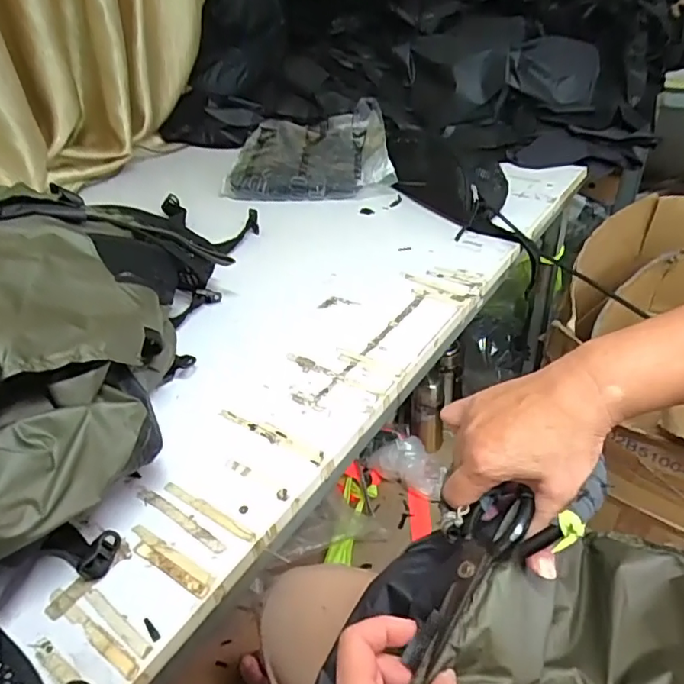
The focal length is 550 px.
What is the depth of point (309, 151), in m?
0.94
